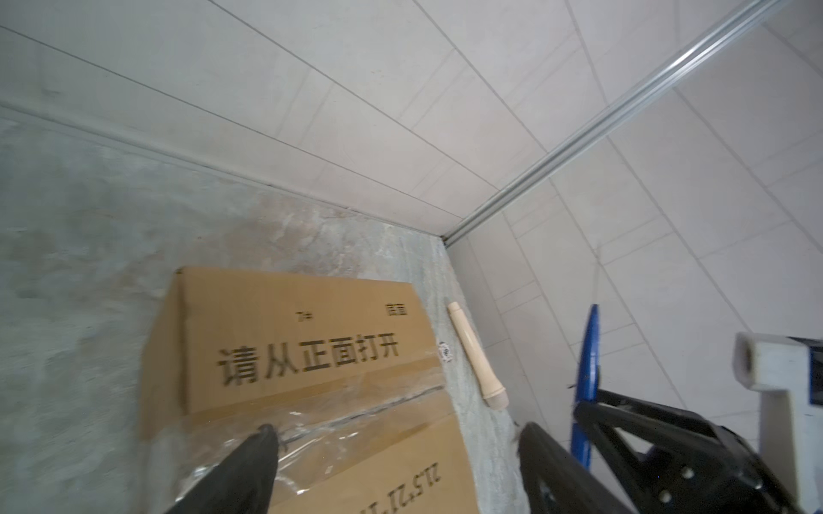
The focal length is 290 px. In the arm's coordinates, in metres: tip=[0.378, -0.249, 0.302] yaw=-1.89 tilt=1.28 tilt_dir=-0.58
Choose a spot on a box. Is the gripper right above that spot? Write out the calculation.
Box: pixel (307, 354)
Spot straight below the gripper: (186, 507)
Error right in the picture ≈ 0.004 m
Error up in the picture ≈ 0.068 m
Picture right, in the arm's axes = (cos(yaw), sin(yaw)) = (cos(-1.89), sin(-1.89)) = (-0.314, -0.949)
Picture up, in the arm's axes = (-sin(yaw), cos(yaw)) = (0.949, -0.314)
Move = error right * picture right + error up * picture up = 0.004 * (-0.314, -0.949) + 0.068 * (0.949, -0.314) = (0.063, -0.025) m
New position = tip + move = (0.378, -0.249) + (0.063, -0.025) = (0.441, -0.274) m
Distance to move = sqrt(0.063^2 + (-0.025)^2) = 0.068 m
Lined up (within 0.02 m)? 0.068 >= 0.02, so no
